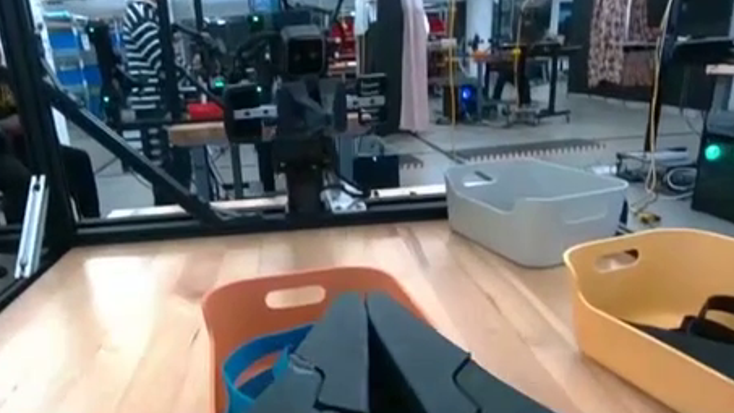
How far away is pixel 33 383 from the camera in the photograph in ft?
1.296

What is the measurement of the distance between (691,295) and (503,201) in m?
0.321

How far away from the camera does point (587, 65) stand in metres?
5.365

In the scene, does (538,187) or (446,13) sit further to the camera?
(446,13)

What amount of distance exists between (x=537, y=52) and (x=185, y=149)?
4.060m

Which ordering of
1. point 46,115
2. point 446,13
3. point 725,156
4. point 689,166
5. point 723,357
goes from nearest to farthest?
point 723,357 → point 46,115 → point 725,156 → point 689,166 → point 446,13

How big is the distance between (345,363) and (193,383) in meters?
0.372

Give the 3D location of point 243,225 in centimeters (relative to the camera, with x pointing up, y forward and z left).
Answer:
(-2.8, 73.8, 17.7)

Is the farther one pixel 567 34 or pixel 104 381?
pixel 567 34

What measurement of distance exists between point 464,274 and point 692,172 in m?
3.686

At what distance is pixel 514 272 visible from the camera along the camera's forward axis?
1.947 ft

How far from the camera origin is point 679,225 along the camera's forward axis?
124.61 inches

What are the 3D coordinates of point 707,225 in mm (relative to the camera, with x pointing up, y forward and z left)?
(-114, 3151, -1874)

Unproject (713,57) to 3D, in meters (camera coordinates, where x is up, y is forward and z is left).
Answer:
(0.946, 3.682, -2.196)

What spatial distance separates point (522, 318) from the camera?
1.618ft

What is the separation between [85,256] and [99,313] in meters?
0.197

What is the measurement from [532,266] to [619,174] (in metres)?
3.765

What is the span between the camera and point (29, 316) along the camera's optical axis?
1.667 ft

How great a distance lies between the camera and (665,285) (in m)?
0.479

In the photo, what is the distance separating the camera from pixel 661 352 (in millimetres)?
361

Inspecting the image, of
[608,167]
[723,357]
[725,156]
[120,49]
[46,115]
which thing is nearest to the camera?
[723,357]

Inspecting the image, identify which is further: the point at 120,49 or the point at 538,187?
the point at 120,49

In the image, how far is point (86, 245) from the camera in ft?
2.341
